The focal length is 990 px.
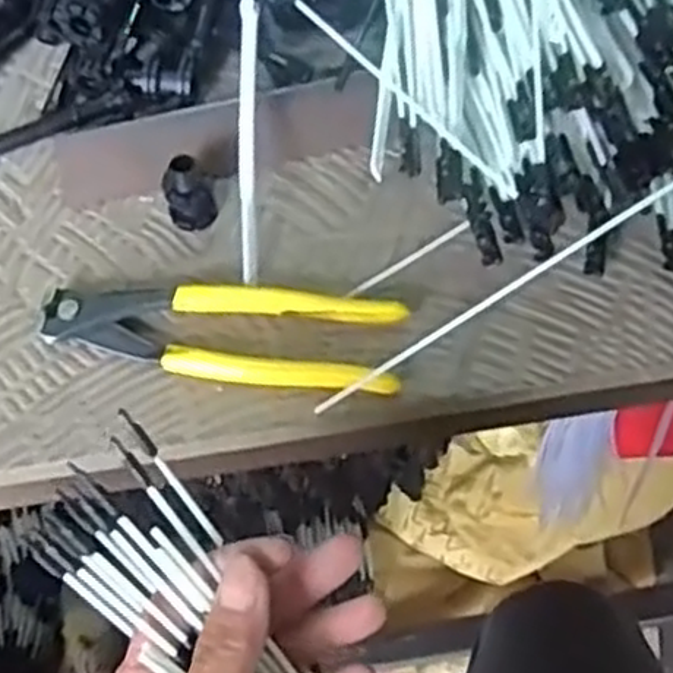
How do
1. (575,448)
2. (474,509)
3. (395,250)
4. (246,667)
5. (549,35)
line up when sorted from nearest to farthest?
(246,667), (549,35), (395,250), (575,448), (474,509)

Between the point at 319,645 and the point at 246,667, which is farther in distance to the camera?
the point at 319,645

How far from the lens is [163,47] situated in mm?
535

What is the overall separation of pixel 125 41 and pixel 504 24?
0.205 metres

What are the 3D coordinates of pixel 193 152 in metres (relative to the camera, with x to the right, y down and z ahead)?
(-0.072, -0.093, 0.503)

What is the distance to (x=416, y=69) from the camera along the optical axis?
452mm

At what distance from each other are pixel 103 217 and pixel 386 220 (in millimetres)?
143

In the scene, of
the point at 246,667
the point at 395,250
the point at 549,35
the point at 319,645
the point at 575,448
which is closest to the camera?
the point at 246,667

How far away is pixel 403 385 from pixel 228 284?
0.095 m

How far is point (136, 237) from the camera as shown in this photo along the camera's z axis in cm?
49.2

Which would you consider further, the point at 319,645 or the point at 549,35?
the point at 549,35

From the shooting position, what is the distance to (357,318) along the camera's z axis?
1.471 ft

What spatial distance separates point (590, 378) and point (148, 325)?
20.2cm

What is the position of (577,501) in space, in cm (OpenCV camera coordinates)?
(24.1, 16.5, 99.2)

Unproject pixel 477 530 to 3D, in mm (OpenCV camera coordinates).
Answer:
(152, 208, 1064)

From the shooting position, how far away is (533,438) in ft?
3.029

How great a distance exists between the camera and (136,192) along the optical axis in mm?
505

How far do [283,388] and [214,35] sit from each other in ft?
0.698

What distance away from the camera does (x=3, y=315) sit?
0.471 metres

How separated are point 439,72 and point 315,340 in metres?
0.134

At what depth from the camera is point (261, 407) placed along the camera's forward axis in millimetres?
440

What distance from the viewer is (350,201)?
1.640 feet

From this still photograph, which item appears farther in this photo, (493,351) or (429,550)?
(429,550)
